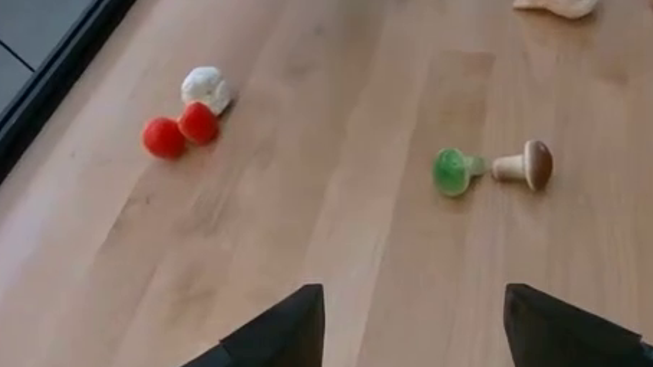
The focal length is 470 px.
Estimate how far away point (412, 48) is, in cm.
36.9
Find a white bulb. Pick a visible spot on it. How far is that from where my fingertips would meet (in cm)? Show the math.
Where the fingertips would meet: pixel (416, 313), depth ≈ 11.0 cm
White bulb: pixel (206, 85), depth ≈ 34.8 cm
Ahead = object depth − fingertip depth = 34.8 − 11.0 = 23.8 cm
Right of the fingertips ≈ -13.5 cm
Down from the fingertips ≈ -12.9 cm
Straight-line distance = √(ahead² + right² + down²) = √(23.8² + (-13.5)² + (-12.9)²) = 30.3 cm
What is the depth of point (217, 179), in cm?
32.7
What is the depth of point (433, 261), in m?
0.273
